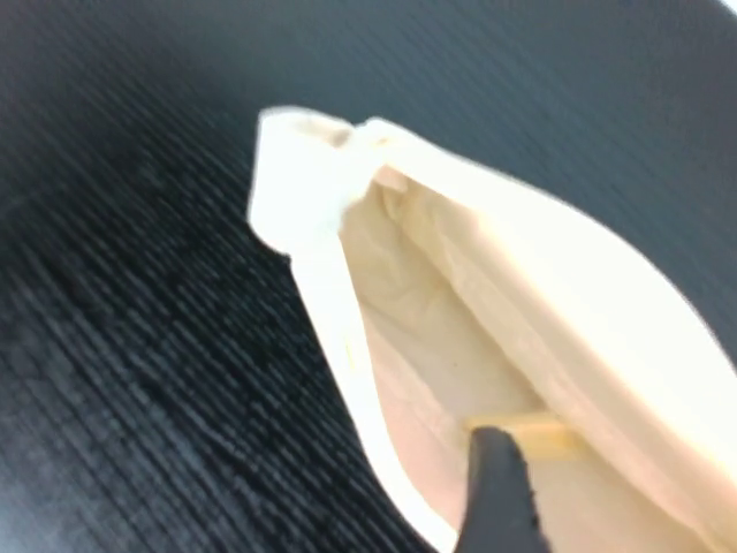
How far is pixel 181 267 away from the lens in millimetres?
256

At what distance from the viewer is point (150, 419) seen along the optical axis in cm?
24.7

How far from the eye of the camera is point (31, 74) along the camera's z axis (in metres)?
0.276

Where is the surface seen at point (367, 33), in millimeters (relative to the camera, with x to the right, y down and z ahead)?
(4, -98, 272)

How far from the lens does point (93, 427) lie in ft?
0.811

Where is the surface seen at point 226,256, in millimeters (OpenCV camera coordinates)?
(-49, -10, 257)

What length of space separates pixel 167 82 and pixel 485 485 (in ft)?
0.748

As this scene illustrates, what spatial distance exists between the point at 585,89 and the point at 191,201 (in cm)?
15.5

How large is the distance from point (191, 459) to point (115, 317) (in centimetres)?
5.9

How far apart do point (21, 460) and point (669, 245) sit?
0.244m

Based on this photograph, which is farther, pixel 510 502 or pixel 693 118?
pixel 693 118

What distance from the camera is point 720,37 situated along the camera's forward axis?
269 millimetres

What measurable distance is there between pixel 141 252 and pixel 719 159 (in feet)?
0.711

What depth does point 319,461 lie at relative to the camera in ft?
0.799

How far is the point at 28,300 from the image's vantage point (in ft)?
0.849

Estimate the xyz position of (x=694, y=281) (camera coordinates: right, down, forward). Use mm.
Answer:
(120, -1, 250)

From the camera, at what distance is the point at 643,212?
0.845 feet

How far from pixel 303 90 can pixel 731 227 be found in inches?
6.59

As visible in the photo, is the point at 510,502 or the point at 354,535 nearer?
the point at 510,502

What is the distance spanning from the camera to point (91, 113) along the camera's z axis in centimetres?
26.9
